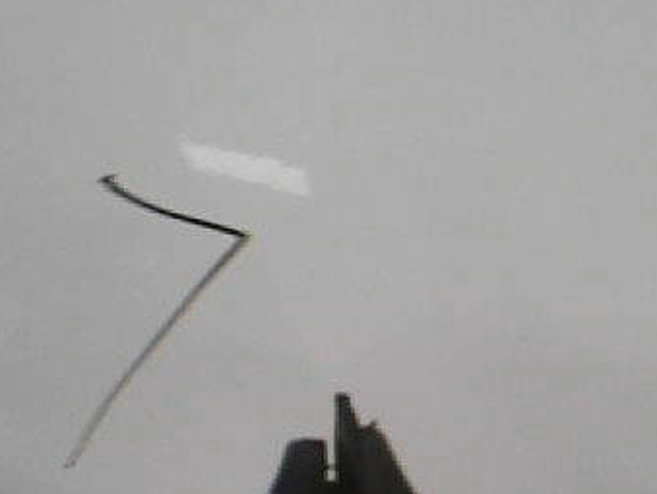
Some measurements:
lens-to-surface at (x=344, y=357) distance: 41.4cm
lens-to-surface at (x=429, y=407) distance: 39.5cm
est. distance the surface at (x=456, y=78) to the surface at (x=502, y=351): 11.7cm
